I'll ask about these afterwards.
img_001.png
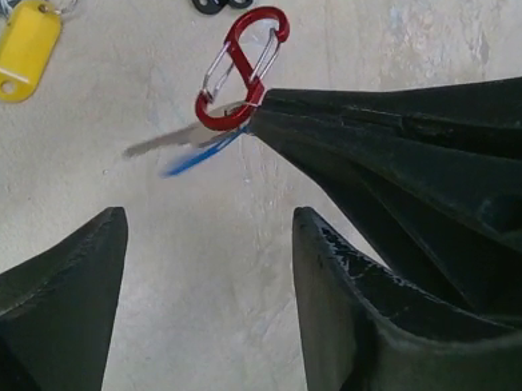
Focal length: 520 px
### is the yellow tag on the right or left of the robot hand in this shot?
left

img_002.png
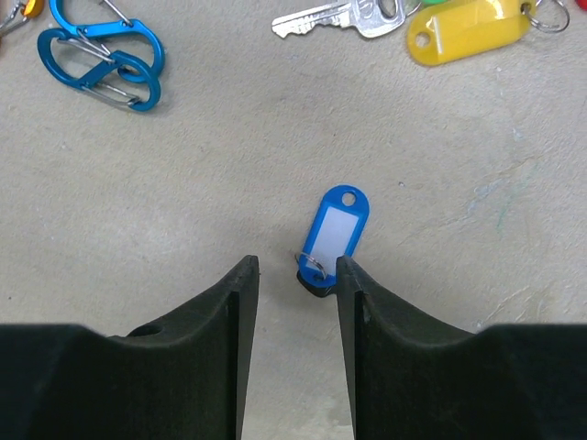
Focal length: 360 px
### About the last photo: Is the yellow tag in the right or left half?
right

